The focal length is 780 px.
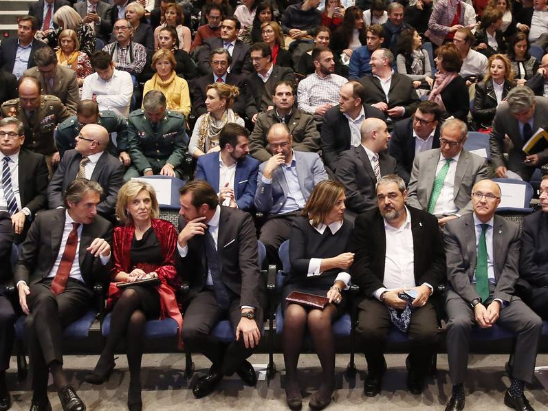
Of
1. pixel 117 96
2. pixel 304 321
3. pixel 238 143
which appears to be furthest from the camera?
pixel 117 96

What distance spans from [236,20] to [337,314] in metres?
3.84

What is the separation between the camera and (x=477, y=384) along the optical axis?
449cm

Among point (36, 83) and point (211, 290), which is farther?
point (36, 83)

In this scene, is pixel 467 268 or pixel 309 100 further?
pixel 309 100

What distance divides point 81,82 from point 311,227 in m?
3.20

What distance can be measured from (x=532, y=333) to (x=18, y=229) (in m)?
3.12

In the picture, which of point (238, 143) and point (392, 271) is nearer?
point (392, 271)

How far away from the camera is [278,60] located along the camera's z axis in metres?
7.05

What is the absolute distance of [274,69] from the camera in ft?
21.9

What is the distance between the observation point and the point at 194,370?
4700mm

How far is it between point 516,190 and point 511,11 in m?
4.17

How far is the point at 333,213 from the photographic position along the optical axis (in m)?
4.42

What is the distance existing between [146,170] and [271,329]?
1.77 m

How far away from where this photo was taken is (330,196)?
4412 mm

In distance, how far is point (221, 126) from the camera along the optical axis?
591cm

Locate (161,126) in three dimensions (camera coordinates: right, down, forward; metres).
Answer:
(-0.82, -0.59, 5.83)

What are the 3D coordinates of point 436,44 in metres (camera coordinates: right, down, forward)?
(1.77, -1.75, 8.27)

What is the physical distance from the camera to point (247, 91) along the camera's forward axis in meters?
6.69

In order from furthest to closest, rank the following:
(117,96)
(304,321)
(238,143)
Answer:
1. (117,96)
2. (238,143)
3. (304,321)

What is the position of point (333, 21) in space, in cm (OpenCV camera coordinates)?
(63, -195, 816)

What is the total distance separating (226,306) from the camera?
4494mm

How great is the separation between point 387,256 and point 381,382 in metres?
0.72
